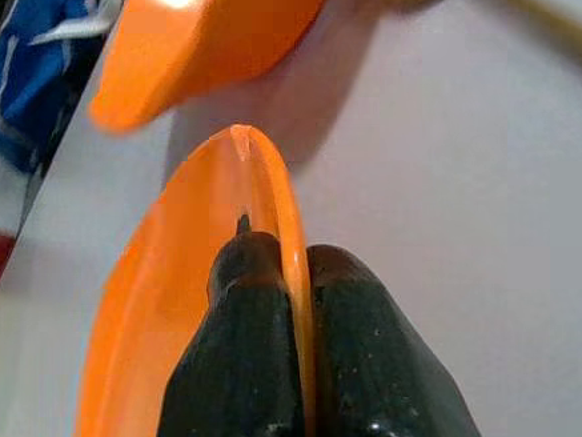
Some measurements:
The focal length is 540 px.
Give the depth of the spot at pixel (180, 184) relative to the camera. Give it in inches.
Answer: 7.6 inches.
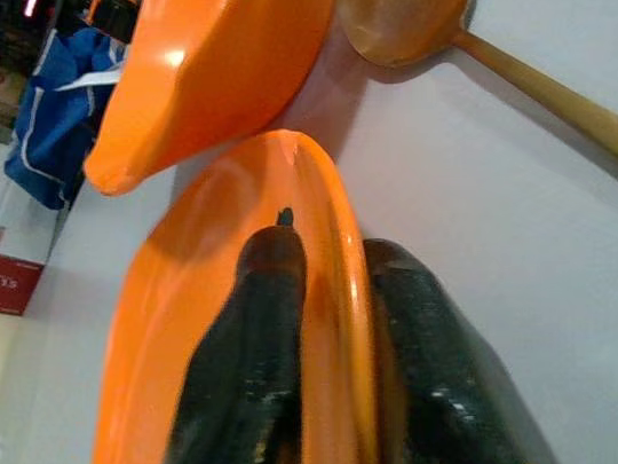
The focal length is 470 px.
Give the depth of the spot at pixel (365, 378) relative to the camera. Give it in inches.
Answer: 2.8 inches.
